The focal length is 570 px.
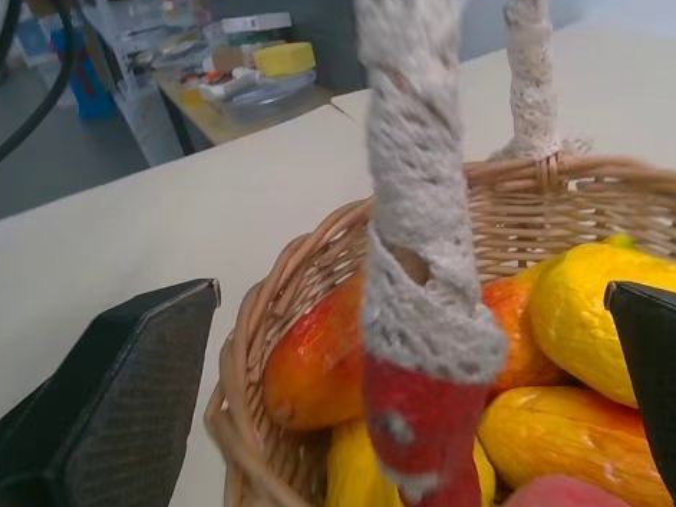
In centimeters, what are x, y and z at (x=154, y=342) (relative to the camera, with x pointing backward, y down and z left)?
(-7.5, 1.2, 2.4)

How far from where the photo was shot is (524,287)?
23.0cm

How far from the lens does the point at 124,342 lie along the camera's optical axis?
0.071m

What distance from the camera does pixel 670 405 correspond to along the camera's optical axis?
8.0cm

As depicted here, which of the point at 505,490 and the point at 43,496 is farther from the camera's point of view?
the point at 505,490

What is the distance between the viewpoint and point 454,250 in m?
0.090

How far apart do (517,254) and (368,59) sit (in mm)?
188

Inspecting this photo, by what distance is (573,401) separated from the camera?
195mm

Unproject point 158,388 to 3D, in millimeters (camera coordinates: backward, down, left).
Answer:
(-76, 18, 24)

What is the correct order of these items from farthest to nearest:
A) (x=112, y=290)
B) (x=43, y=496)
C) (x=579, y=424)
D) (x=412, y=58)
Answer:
(x=112, y=290) > (x=579, y=424) > (x=412, y=58) > (x=43, y=496)

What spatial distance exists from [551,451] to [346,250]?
0.122m

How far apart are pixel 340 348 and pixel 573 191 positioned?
0.136 metres

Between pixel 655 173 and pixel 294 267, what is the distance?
0.159m

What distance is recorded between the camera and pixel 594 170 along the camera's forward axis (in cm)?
24.0

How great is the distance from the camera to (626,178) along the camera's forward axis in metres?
0.240

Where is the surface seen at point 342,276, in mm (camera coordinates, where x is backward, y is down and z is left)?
(-257, 10, -2)

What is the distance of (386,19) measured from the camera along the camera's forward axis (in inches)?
3.97

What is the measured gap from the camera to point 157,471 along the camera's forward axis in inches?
3.03

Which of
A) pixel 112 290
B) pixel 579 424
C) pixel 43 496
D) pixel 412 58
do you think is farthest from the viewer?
pixel 112 290

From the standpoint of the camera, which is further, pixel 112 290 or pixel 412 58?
pixel 112 290

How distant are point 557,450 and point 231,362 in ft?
0.371

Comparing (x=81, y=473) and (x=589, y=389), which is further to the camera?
(x=589, y=389)

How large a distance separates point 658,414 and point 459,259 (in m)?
0.039
